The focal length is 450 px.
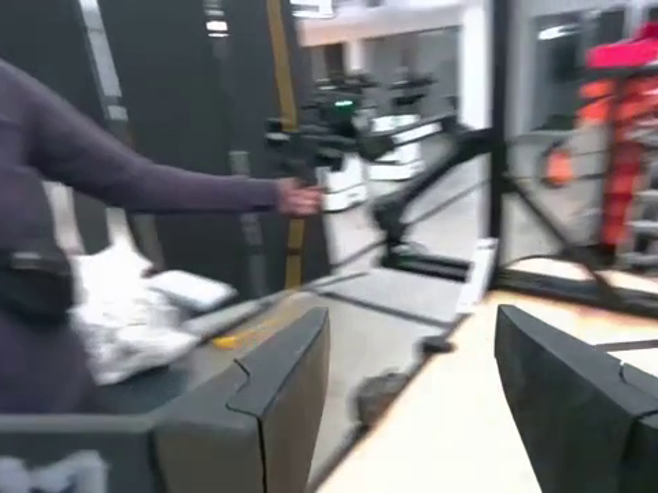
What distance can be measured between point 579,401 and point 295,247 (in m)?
2.660

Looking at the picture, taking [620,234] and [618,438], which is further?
[620,234]

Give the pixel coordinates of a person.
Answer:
(10, 180)

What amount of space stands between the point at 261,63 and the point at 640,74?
1869 millimetres

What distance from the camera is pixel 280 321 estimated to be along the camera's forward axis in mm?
2438

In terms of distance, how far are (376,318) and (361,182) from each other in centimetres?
194.3

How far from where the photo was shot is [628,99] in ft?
6.738

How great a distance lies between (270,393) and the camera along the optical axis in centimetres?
6.5

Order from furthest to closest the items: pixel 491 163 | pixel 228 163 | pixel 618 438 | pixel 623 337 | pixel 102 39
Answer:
pixel 228 163
pixel 102 39
pixel 491 163
pixel 623 337
pixel 618 438

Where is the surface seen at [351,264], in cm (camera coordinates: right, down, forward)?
(16.1, 12.8, 304.3)

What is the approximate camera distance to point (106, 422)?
0.121 ft

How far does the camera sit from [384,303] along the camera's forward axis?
98.75 inches

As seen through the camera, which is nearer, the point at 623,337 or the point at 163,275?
the point at 623,337

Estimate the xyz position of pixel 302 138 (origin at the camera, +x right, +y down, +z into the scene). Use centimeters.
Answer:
(-4.9, -20.6, 85.8)

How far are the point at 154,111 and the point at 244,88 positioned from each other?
0.470m

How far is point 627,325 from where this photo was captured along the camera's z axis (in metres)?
0.678

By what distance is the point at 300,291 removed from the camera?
275.8cm

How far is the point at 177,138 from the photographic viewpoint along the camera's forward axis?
2190 millimetres
